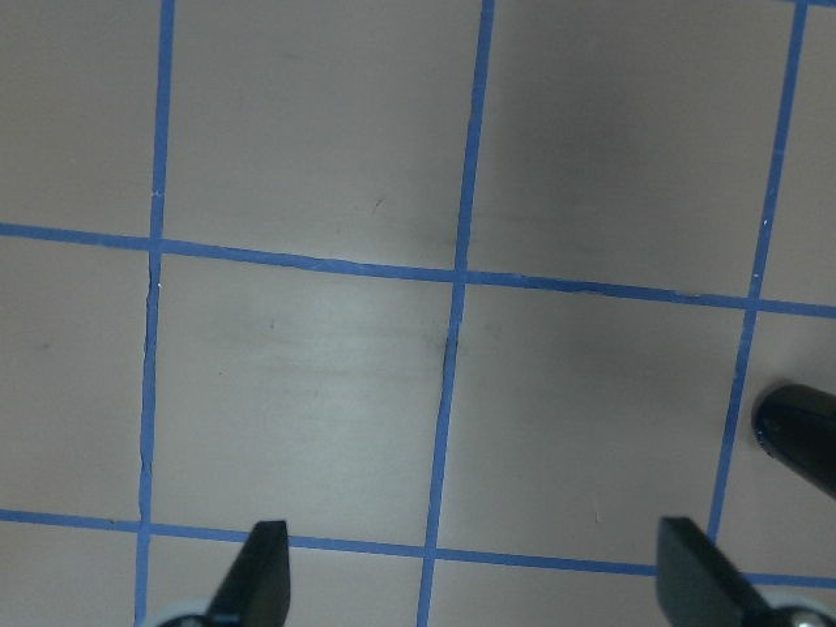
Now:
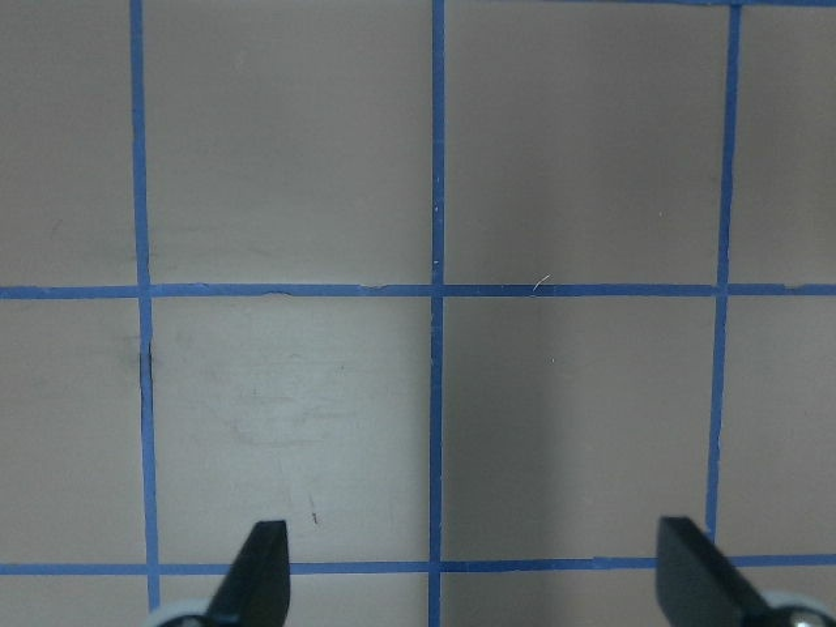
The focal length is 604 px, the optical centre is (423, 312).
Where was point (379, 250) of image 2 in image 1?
[700, 258]
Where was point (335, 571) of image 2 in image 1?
[605, 570]
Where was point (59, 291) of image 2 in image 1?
[374, 269]
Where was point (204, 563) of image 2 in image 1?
[479, 551]
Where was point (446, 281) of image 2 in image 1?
[762, 296]
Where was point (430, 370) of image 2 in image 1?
[731, 383]
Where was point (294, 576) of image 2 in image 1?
[565, 571]
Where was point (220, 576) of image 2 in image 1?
[493, 564]
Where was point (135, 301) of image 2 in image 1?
[449, 285]
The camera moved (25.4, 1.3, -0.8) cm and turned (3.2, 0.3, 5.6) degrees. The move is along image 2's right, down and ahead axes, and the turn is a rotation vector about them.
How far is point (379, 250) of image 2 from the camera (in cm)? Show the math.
Same point in image 1: (700, 258)
Lens distortion: small
Without the rotation = (700, 258) rotated by (-3.2, -0.3, -5.6) degrees = (690, 266)
Parallax in x = 690 - 379 = 311 px
Pixels from centre = 690 - 423 = 267 px
Depth = (focal length × move right - pixels from centre × move ahead) / parallax = (604 × 25.4 - 267 × (-0.8)) / 311 = (15341.6 - (-213.6)) / 311 = 15555.2 / 311 = 50.0 cm
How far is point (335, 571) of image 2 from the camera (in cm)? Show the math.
Same point in image 1: (605, 570)
Lens distortion: small
Without the rotation = (605, 570) rotated by (-3.2, -0.3, -5.6) degrees = (633, 591)
Parallax in x = 633 - 335 = 298 px
Pixels from centre = 633 - 423 = 210 px
Depth = (focal length × move right - pixels from centre × move ahead) / parallax = (604 × 25.4 - 210 × (-0.8)) / 298 = (15341.6 - (-168)) / 298 = 15509.6 / 298 = 52.0 cm
